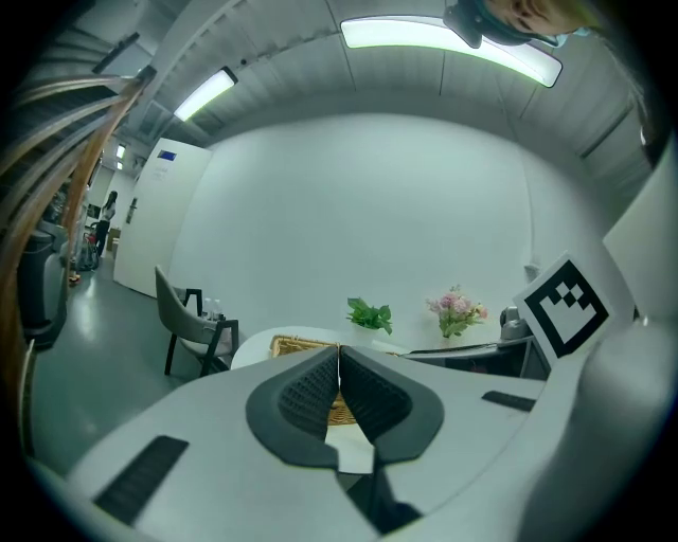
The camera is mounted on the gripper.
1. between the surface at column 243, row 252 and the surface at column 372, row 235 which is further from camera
surface at column 243, row 252
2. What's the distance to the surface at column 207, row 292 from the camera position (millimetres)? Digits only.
1149
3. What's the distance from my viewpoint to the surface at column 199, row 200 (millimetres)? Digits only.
1407
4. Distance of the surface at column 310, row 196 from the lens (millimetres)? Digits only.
958
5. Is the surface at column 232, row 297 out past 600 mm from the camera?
yes
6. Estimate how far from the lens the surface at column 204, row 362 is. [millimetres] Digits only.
598
